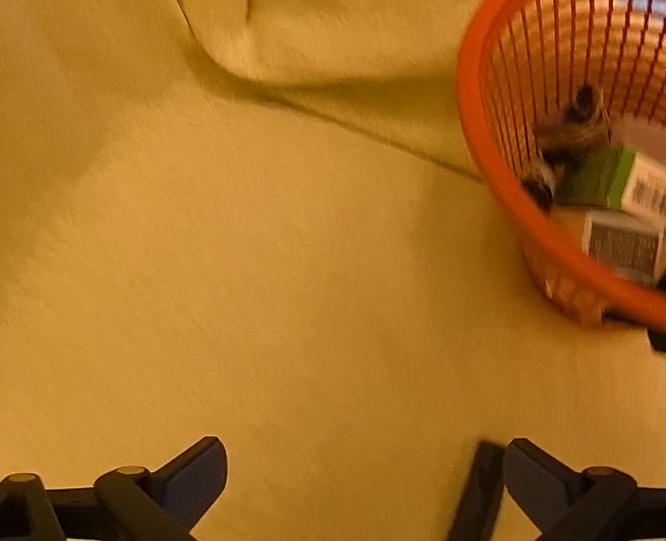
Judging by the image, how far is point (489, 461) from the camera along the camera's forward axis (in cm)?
20.2

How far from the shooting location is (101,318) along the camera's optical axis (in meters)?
0.203

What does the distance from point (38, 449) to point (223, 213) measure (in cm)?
16.9

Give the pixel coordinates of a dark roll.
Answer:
[575,125]

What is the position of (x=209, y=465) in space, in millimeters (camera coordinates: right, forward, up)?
(-37, 107, -54)

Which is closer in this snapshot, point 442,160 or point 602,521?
point 602,521

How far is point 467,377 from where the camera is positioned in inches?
9.08

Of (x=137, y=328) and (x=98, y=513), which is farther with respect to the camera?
(x=137, y=328)

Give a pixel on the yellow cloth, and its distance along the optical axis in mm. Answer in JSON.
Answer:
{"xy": [178, 200], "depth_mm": 247}

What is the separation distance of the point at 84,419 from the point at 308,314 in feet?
0.442

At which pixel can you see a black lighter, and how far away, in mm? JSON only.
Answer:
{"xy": [477, 502], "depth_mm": 189}

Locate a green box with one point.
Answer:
(634,185)

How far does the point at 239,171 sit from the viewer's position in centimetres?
25.9

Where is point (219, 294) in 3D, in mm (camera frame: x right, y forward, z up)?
(-63, 227, -12)

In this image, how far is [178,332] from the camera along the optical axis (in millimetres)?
211

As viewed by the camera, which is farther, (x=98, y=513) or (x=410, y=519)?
(x=410, y=519)

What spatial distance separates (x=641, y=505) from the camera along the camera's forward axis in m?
0.062

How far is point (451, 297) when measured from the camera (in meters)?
0.254

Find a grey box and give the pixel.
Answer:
(624, 243)

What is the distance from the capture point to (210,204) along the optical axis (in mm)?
249

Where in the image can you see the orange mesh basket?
[471, 66]

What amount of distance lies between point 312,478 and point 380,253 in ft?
0.452

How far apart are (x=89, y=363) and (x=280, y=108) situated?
0.207m
